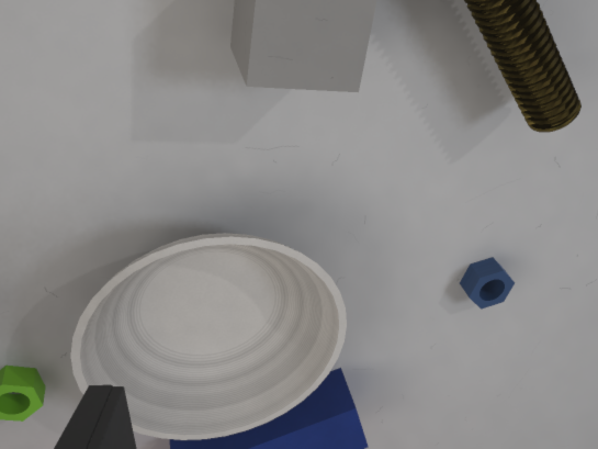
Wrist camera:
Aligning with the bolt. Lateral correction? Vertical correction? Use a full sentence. For the TCP to aim directly at the bolt, the required in-plane correction is 0.043 metres right and 0.056 metres up.
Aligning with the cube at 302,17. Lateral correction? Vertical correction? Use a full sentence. For the TCP to aim directly at the cube at 302,17, the required in-plane correction is 0.018 metres left and 0.060 metres up.
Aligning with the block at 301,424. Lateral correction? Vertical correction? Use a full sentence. For the TCP to aim directly at the block at 301,424, the required in-plane correction is 0.021 metres left and 0.121 metres down.
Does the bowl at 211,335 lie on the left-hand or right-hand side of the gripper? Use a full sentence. With the gripper as reference, the bowl sits to the left.
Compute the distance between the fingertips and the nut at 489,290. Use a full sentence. The distance separating the nut at 489,290 from the fingertips is 0.182 metres.
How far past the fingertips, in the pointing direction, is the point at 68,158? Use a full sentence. The approach-axis offset between the TCP and the point at 68,158 is 0.105 metres.
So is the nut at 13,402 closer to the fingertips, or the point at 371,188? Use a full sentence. If you compare the nut at 13,402 and the point at 371,188, the one nearest the gripper jaws is the point at 371,188.
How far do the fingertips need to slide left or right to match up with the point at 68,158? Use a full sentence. Laterally, the point at 68,158 lies away from the gripper tips by 0.097 metres left.
